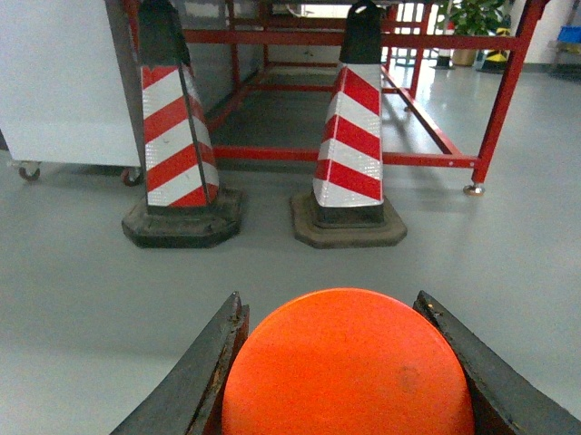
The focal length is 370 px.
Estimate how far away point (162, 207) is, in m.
1.133
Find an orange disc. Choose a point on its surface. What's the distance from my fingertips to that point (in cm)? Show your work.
Where the fingertips would meet: at (328, 306), depth ≈ 10.0 cm
Orange disc: at (343, 360), depth ≈ 6.7 cm
Ahead = object depth − fingertip depth = 6.7 − 10.0 = -3.3 cm
Right of the fingertips ≈ 0.0 cm
Down from the fingertips ≈ 0.2 cm
Straight-line distance = √(ahead² + right² + down²) = √((-3.3)² + 0.0² + 0.2²) = 3.3 cm
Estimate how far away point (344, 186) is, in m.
1.131
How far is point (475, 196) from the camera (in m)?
1.466
